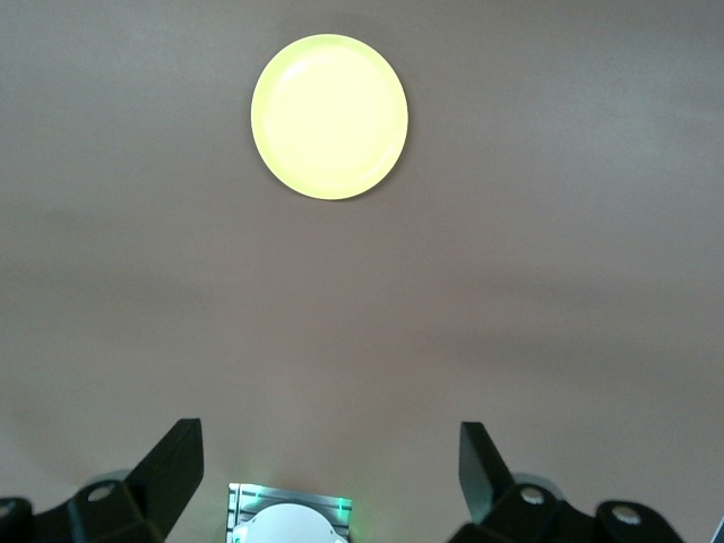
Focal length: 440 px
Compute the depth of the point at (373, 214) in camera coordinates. 0.561 m.
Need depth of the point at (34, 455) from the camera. 0.682 m.
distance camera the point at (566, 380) 0.618 m.
